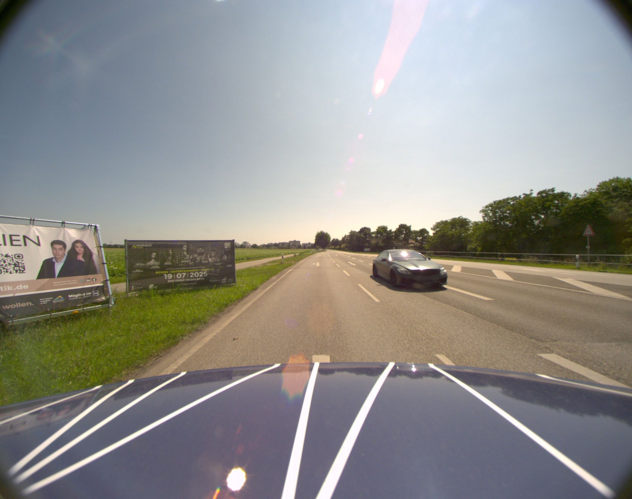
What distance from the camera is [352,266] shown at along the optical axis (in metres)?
19.1

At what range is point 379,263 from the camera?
10660mm

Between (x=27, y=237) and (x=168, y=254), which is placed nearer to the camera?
(x=27, y=237)

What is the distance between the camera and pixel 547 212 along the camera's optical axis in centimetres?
4640

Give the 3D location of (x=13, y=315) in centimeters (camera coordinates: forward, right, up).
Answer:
(404, -553, -115)

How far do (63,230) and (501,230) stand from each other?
64583 mm

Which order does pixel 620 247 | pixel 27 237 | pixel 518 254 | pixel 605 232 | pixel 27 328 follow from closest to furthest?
pixel 27 328 → pixel 27 237 → pixel 620 247 → pixel 605 232 → pixel 518 254

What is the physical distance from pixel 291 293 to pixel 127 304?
15.7 feet

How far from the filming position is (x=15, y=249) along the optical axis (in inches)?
170

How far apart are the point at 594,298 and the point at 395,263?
582cm

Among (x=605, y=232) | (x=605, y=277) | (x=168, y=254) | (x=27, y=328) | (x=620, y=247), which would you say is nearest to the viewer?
(x=27, y=328)

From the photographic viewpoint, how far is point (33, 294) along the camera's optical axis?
4348 mm

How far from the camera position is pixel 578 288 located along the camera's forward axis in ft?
26.0

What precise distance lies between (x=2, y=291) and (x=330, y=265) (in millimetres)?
18113

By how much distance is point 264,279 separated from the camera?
11.6 metres

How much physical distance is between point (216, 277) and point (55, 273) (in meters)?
4.25

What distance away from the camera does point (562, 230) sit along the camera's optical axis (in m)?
41.5

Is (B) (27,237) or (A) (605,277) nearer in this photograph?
(B) (27,237)

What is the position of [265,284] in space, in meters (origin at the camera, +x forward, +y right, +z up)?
(10.30, -2.41, -1.51)

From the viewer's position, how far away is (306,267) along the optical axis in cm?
1922

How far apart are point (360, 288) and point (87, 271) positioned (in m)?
8.13

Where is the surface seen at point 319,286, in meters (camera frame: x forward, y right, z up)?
(9.66, 0.08, -1.50)

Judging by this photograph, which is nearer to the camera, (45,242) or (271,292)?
(45,242)
